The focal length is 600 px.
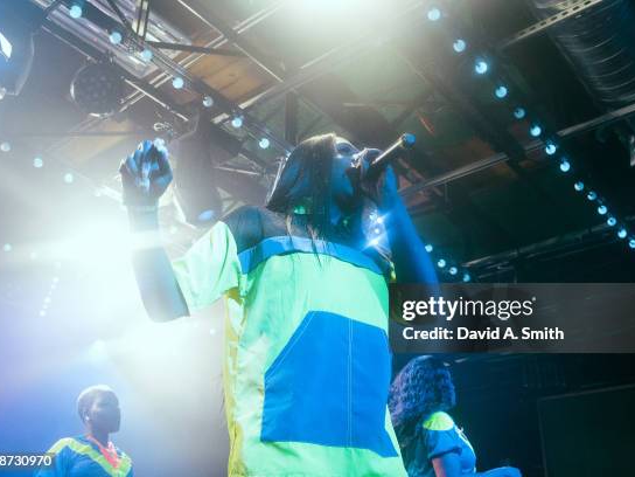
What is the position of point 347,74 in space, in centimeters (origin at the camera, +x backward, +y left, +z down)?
(-580, -29, -159)

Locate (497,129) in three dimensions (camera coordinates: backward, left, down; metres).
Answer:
(-5.55, -1.67, -1.01)

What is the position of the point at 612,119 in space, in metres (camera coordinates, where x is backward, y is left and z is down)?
(-4.93, -2.44, -0.98)

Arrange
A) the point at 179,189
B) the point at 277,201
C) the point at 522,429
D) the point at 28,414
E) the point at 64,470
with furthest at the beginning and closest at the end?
the point at 522,429, the point at 28,414, the point at 179,189, the point at 64,470, the point at 277,201

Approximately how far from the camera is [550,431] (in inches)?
331

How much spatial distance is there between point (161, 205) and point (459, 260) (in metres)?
3.96

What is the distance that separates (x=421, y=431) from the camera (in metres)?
3.86

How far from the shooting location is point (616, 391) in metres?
7.95

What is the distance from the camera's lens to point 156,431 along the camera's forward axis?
28.9 feet

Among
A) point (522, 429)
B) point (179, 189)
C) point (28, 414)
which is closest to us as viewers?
point (179, 189)

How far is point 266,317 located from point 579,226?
7.35 m

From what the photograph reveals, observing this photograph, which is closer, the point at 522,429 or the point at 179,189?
the point at 179,189

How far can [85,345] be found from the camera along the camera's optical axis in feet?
27.4

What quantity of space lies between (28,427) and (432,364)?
5367 mm

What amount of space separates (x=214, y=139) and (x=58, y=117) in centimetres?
172

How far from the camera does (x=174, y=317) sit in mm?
1088

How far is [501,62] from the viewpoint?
15.9 feet

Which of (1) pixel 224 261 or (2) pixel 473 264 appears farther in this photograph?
(2) pixel 473 264

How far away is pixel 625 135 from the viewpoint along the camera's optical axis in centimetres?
562

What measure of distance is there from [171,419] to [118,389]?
38.3 inches

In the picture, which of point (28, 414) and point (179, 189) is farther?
point (28, 414)

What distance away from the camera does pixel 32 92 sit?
18.7 feet

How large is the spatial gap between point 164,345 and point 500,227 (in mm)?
5281
